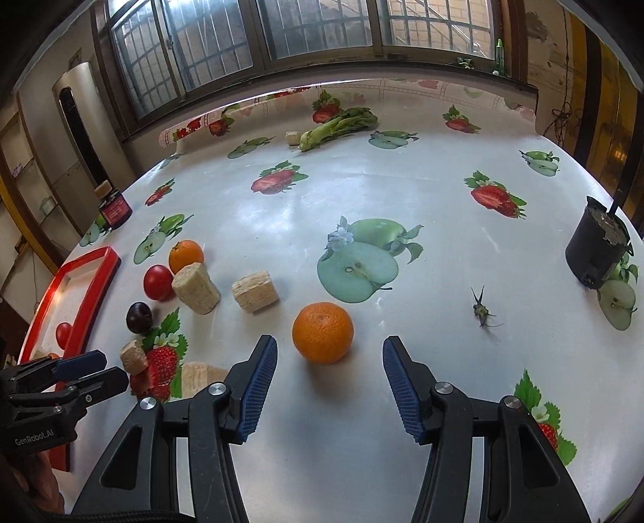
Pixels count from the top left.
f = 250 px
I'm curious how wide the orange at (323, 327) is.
The orange at (323, 327) is approximately 3.3 centimetres in width.

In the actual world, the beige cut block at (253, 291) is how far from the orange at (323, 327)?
Between the beige cut block at (253, 291) and the orange at (323, 327), the distance is 5.7 centimetres.

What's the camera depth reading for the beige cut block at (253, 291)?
From the viewpoint of this photo, the beige cut block at (253, 291) is 15.7 centimetres away.

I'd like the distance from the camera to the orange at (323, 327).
The orange at (323, 327) is at a depth of 12.8 centimetres.

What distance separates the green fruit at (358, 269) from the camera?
In camera coordinates, the green fruit at (358, 269) has a depth of 18.3 centimetres.

